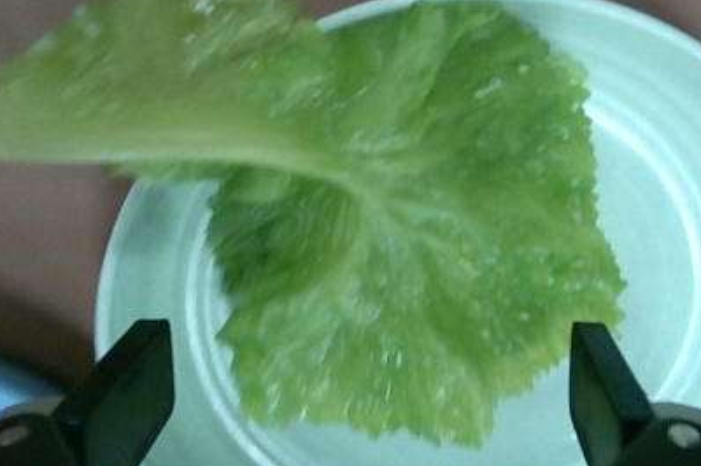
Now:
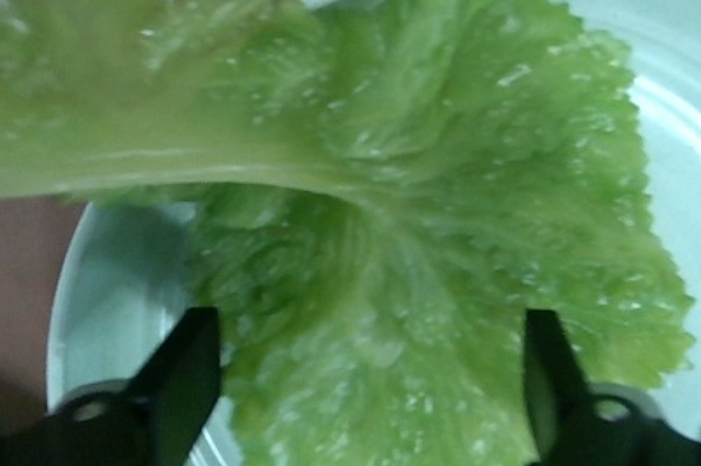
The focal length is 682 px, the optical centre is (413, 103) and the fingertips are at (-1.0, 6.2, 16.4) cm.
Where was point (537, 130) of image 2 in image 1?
[504, 135]
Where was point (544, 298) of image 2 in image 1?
[501, 276]
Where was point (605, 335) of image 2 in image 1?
[551, 308]
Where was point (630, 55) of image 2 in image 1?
[587, 76]
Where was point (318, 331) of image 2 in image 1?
[310, 294]
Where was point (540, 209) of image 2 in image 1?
[503, 202]
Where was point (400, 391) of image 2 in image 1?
[376, 346]
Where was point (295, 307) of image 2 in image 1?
[292, 272]
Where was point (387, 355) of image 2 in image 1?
[367, 316]
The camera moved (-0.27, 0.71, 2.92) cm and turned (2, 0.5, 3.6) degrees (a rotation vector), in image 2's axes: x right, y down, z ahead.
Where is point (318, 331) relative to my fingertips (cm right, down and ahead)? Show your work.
In image 1: (310, 294)
Lens distortion: small
Corrected for the turn = (310, 294) rotated by (-2, -0.5, -3.6) degrees = (316, 327)
Parallax in y = 327 − 331 = -4 px, too small to triangulate
Depth ≈ 14.5 cm
Right of the camera = (x − centre x) × depth ÷ focal length = (318 − 413) × 14.5 ÷ 682 = -2.0 cm
Down from the camera = (y − centre y) × depth ÷ focal length = (331 − 103) × 14.5 ÷ 682 = 4.8 cm
From the fingertips = (right, down, depth) − fingertips = (-2.0, 4.8, 14.5) − (-1.0, 6.2, 16.4) = (-1.0, -1.4, -1.9) cm
If I closed now, would that point be between the fingertips? maybe
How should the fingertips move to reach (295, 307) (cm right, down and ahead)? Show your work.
In image 1: (292, 272)
Lens distortion: small
Corrected for the turn = (292, 272) rotated by (-2, -0.5, -3.6) degrees = (296, 305)
Parallax in y = 305 − 307 = -2 px, too small to triangulate
Depth ≈ 14.6 cm
Right of the camera = (x − centre x) × depth ÷ focal length = (295 − 413) × 14.6 ÷ 682 = -2.5 cm
Down from the camera = (y − centre y) × depth ÷ focal length = (307 − 103) × 14.6 ÷ 682 = 4.4 cm
From the fingertips = (right, down, depth) − fingertips = (-2.5, 4.4, 14.6) − (-1.0, 6.2, 16.4) = (-1.5, -1.8, -1.8) cm
If I closed now, would that point be between the fingertips? no
